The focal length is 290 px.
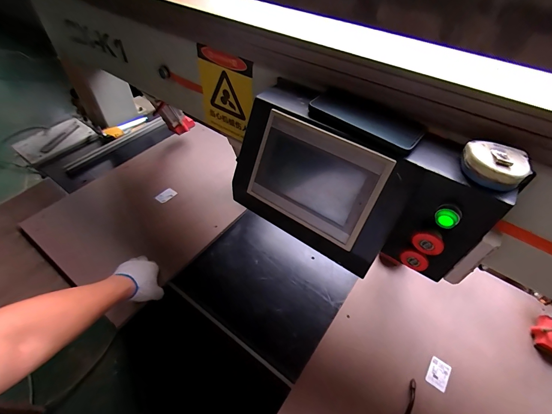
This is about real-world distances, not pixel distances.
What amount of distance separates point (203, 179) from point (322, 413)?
71.3cm

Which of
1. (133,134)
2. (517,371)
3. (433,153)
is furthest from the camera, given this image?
(133,134)

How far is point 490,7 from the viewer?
3.511ft

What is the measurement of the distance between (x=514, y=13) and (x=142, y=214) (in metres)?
1.45

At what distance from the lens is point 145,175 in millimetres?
927

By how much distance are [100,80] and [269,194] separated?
31.85 inches

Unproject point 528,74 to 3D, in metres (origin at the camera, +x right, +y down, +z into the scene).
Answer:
(0.364, -0.192, 0.419)

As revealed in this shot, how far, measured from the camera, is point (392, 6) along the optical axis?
124.6 cm

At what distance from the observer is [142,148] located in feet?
3.43

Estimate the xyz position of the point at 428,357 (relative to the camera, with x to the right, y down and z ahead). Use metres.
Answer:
(0.332, 0.328, 0.634)

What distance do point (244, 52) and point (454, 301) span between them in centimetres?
72.4

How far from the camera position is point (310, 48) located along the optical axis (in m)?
0.45

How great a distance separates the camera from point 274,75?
510 mm

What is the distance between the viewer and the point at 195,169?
973 millimetres

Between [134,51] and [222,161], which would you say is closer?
[134,51]

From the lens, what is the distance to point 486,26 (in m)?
1.11

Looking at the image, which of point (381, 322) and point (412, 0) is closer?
point (381, 322)

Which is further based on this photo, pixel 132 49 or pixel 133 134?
pixel 133 134

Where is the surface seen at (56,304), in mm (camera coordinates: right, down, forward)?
(-329, 145, 431)

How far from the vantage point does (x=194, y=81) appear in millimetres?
643

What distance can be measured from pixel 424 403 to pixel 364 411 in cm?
12.6

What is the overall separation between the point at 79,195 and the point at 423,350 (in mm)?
993

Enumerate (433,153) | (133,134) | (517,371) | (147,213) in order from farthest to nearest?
(133,134) > (147,213) > (517,371) > (433,153)
